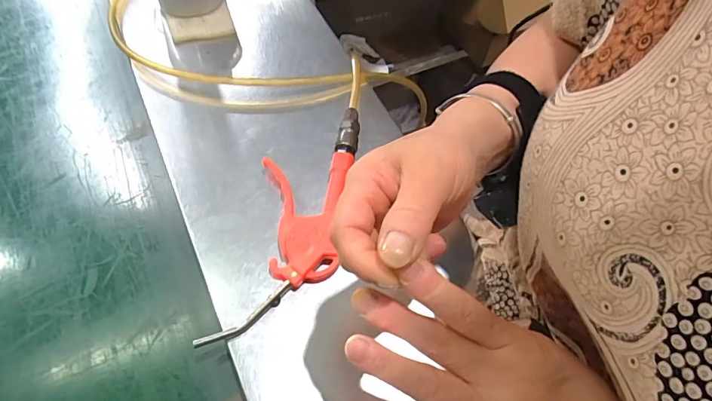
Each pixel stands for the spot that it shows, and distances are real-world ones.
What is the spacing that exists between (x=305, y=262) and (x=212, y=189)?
0.407 feet

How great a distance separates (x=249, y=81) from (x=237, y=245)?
17.9 cm

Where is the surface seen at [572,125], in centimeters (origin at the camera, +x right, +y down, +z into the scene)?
(10.1, -3.5, 20.3)

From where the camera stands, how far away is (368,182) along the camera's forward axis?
0.222 metres

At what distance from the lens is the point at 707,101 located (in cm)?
16.7

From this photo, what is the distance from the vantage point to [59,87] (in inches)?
19.67

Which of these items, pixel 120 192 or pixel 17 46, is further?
pixel 17 46

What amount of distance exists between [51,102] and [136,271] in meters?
0.244

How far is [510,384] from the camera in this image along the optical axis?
196 millimetres

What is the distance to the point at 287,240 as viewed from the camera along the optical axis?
380 millimetres

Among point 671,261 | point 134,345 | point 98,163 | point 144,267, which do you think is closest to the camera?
point 671,261

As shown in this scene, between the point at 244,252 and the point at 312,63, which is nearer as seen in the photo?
the point at 244,252

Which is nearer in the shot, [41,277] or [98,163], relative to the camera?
[41,277]

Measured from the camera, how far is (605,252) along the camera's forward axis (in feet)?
0.617

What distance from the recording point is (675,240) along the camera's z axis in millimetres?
170

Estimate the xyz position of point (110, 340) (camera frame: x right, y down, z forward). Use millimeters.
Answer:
(-206, 117, 364)

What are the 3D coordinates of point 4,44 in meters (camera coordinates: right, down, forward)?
(-0.427, -0.189, 0.526)

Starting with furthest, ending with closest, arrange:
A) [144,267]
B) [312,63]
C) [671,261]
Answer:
1. [312,63]
2. [144,267]
3. [671,261]

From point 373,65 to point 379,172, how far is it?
0.750 m

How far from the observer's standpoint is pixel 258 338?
0.361 meters

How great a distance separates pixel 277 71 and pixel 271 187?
0.155 meters

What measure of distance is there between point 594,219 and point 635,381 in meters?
0.067

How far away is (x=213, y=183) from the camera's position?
0.421 metres
